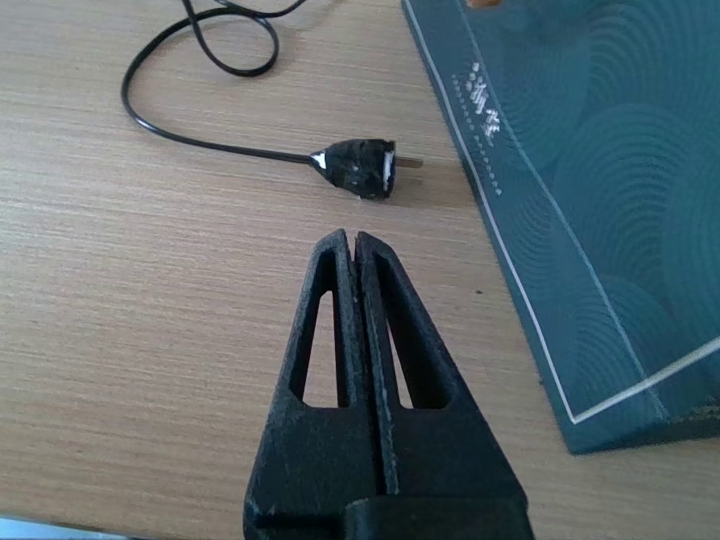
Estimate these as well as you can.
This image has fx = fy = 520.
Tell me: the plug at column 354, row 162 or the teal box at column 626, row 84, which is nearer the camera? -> It's the teal box.
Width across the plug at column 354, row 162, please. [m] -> About 0.032 meters, judging by the image.
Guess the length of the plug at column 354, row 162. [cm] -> Roughly 4.7 centimeters.
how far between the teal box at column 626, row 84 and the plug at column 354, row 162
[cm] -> Around 14.7 centimeters.
